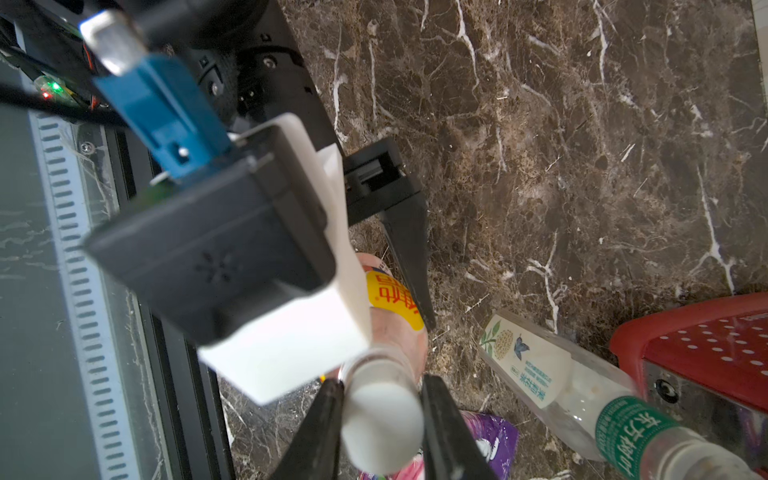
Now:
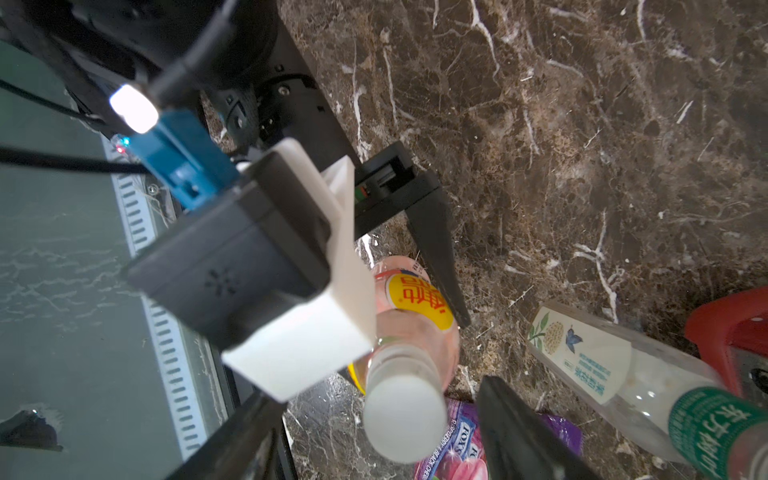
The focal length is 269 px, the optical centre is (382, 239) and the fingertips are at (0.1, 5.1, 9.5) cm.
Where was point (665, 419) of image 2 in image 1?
[593, 424]
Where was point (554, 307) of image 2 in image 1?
[505, 316]
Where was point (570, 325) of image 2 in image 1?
[519, 334]
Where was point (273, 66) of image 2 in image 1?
[259, 34]
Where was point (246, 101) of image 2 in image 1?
[225, 67]
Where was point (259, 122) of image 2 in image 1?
[238, 92]
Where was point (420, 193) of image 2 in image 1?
[403, 194]
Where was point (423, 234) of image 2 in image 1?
[400, 235]
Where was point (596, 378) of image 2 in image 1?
[538, 384]
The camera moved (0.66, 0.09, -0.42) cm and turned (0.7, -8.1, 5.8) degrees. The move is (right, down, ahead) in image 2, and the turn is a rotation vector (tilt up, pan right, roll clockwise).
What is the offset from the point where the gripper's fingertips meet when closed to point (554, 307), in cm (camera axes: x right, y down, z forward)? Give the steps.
Same point in image 1: (505, 316)
Lens distortion: small
Without the rotation = (505, 316) rotated by (-0.7, 8.1, -5.8) degrees = (563, 310)
Parallax in x = 563 - 554 = 9 px, too small to triangulate
Depth ~ 27.0 cm
Right of the camera ~ 17.3 cm
Down from the camera ~ 6.5 cm
From the fingertips = (right, down, depth) - fingertips = (17.3, 6.5, 27.0) - (0.1, 5.1, 9.5) = (17.2, 1.4, 17.5) cm
Between the fingers? no
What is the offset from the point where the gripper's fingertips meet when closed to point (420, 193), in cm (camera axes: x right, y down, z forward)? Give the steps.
Same point in image 1: (403, 194)
Lens distortion: small
Without the rotation = (403, 194) rotated by (-0.7, 8.1, -5.8) degrees = (437, 193)
Parallax in x = 437 - 420 = 17 px
Pixels from centre = 437 - 382 = 55 px
Depth = (focal length * move right - pixels from centre * move ahead) / parallax = (269 * 0.66 - 55 * (-0.42)) / 17 = (177.54 - (-23.1)) / 17 = 200.64 / 17 = 11.8 cm
Right of the camera = (x - centre x) * depth / focal length = (420 - 382) * 11.8 / 269 = 1.7 cm
Down from the camera = (y - centre y) * depth / focal length = (193 - 239) * 11.8 / 269 = -2.0 cm
From the fingertips = (right, down, depth) - fingertips = (1.7, -2.0, 11.8) - (0.1, 5.1, 9.5) = (1.6, -7.1, 2.3) cm
Between the fingers? no
